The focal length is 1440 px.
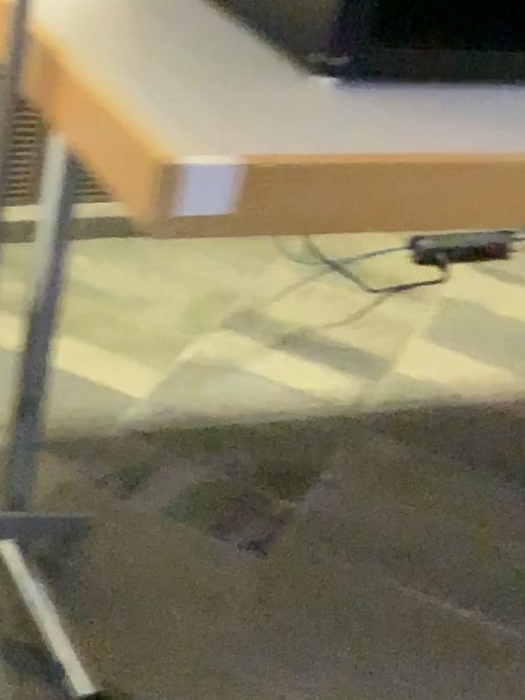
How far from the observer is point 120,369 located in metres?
2.30

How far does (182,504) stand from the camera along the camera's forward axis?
203cm

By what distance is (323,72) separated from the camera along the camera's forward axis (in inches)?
55.6

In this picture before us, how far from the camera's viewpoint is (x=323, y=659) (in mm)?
1818

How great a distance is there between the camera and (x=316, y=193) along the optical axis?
123 centimetres

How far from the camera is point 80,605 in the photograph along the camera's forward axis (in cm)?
180

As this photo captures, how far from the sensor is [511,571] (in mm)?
2062

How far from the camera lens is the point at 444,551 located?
2073mm

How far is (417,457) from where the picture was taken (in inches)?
89.6
